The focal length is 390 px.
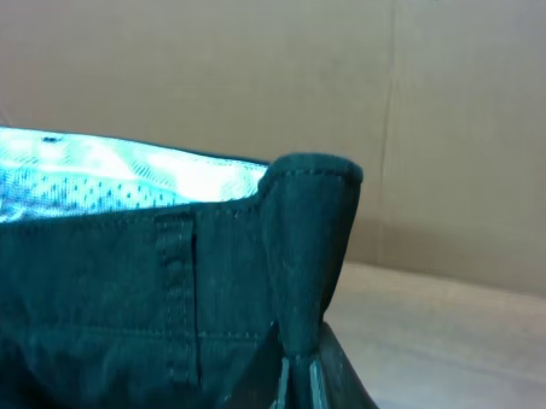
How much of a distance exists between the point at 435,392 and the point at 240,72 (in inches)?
23.05

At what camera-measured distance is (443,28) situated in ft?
1.59

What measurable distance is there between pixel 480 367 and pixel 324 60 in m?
0.54

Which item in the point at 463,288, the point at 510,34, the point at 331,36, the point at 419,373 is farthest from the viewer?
the point at 463,288

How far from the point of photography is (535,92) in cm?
48.6

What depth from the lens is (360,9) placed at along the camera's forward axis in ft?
1.66

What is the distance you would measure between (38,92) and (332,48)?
64.2 cm

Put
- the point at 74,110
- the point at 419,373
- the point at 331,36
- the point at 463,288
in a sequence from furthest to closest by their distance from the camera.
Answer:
the point at 74,110
the point at 463,288
the point at 419,373
the point at 331,36

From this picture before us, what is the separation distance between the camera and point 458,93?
0.52 m

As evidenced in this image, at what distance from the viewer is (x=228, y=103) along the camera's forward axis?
67.4 cm

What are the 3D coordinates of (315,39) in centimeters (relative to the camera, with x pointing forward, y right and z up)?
(55.3, 6.2, 23.7)

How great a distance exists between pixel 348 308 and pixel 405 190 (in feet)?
0.81

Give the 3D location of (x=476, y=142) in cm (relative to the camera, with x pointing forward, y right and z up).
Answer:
(55.6, 30.0, 9.1)

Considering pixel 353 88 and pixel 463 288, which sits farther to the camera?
pixel 463 288

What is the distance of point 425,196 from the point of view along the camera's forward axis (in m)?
0.64

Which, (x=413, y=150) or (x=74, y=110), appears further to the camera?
(x=74, y=110)

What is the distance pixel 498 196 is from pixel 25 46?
2.937 feet

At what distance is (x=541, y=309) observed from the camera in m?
0.67

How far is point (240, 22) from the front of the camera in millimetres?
579

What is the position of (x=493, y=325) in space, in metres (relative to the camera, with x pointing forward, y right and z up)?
(0.657, 0.384, -0.210)

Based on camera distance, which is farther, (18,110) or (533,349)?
(18,110)

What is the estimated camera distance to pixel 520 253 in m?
0.64

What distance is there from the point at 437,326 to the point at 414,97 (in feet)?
1.31
